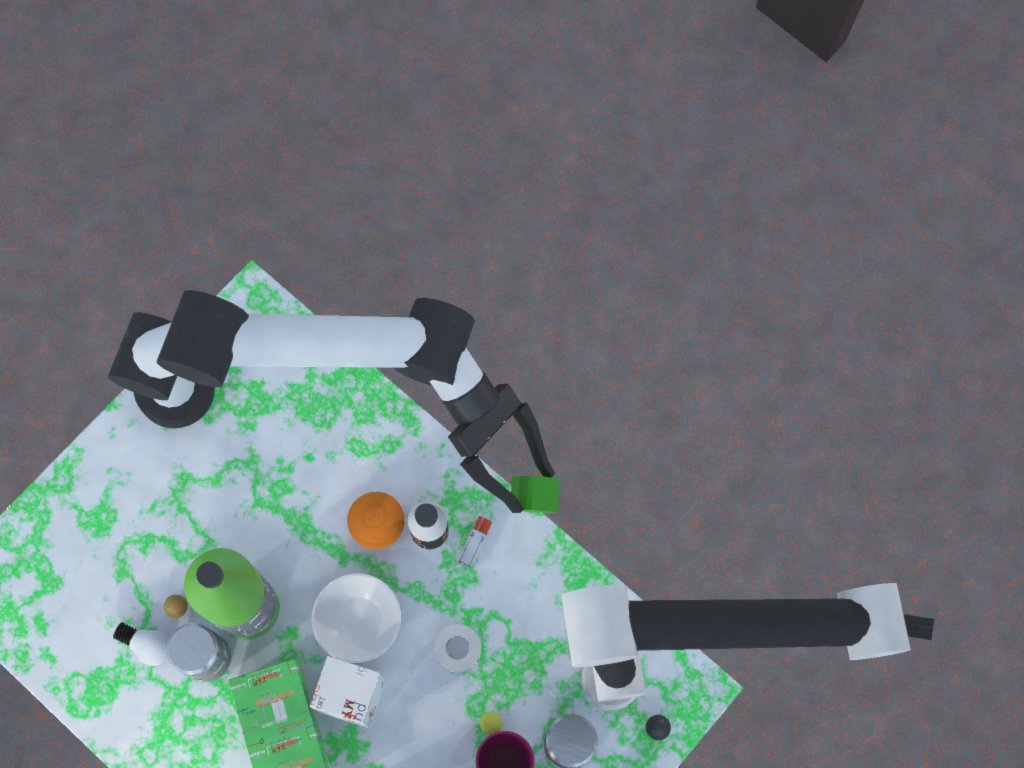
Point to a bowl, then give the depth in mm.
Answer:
(356, 618), 2210 mm

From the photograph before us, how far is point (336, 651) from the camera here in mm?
2180

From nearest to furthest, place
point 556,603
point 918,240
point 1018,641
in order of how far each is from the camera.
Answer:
1. point 556,603
2. point 1018,641
3. point 918,240

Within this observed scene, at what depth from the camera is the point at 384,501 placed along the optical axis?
2190 mm

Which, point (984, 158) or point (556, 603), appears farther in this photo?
point (984, 158)

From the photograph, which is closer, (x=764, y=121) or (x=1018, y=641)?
(x=1018, y=641)

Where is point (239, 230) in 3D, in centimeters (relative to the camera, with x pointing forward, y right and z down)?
(332.3, -55.8, -31.4)

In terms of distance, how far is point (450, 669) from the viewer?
2179 millimetres

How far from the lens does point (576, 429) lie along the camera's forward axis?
3221mm

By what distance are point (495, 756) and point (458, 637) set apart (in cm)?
16.6

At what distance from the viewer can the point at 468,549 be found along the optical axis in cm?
222.0

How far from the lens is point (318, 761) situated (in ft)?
6.889

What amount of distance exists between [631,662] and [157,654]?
688mm

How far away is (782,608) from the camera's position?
1570 millimetres

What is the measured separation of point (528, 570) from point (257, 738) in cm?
42.7

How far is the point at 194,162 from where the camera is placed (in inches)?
132.31

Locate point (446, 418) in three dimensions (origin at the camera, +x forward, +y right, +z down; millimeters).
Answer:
(3224, -130, 69)

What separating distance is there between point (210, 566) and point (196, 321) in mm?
290
